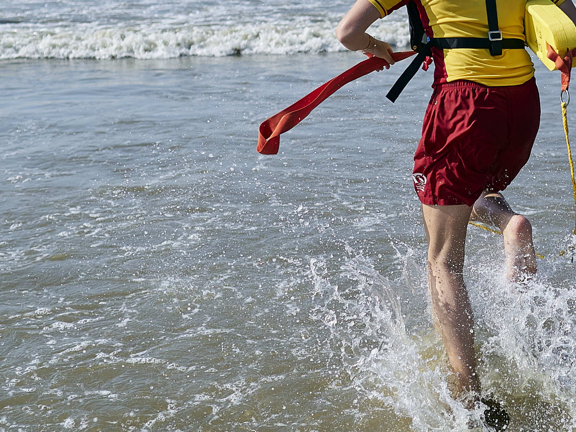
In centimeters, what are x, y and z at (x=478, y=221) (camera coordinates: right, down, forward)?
(80, 2, 405)

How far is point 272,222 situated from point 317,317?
1.55 m

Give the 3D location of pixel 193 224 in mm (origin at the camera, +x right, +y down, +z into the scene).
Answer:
(-561, 42, 6164)

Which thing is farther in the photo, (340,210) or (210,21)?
(210,21)

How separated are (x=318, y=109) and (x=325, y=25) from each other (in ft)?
21.1

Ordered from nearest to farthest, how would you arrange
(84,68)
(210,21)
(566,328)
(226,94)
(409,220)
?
(566,328) < (409,220) < (226,94) < (84,68) < (210,21)

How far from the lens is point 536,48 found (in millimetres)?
3260

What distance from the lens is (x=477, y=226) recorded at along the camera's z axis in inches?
213

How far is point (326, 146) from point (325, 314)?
11.7 feet

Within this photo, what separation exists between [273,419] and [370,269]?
64.9 inches

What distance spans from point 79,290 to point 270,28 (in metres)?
10.5

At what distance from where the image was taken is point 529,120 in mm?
3399

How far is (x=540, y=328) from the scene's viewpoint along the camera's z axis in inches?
155

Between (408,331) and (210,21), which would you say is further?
(210,21)

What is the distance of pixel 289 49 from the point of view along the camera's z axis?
14270mm

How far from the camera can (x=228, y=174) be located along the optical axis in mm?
7296

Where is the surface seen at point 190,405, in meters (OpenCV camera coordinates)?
(-0.35, 0.72, 3.92)

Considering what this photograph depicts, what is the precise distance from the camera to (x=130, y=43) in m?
14.4

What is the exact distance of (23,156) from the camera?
26.3 ft

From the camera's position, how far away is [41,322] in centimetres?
481

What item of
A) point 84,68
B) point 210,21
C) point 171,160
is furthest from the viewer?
point 210,21

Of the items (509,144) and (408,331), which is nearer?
(509,144)

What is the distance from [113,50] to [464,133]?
37.7ft
